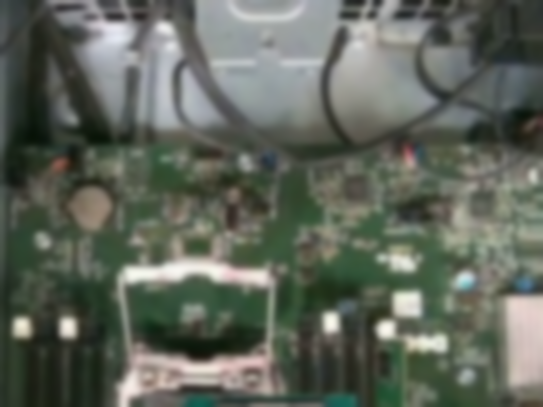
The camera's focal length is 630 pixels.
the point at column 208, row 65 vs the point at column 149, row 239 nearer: the point at column 208, row 65
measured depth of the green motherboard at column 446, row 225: 29.3 centimetres
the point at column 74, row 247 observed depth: 28.5 centimetres
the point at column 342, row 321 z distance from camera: 27.9 centimetres
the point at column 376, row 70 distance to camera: 31.5 centimetres
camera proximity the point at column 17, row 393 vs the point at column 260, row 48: the point at column 260, row 48
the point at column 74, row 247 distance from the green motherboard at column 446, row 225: 17.2 centimetres
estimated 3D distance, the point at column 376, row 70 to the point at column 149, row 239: 13.9 centimetres
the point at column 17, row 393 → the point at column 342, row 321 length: 15.1 centimetres
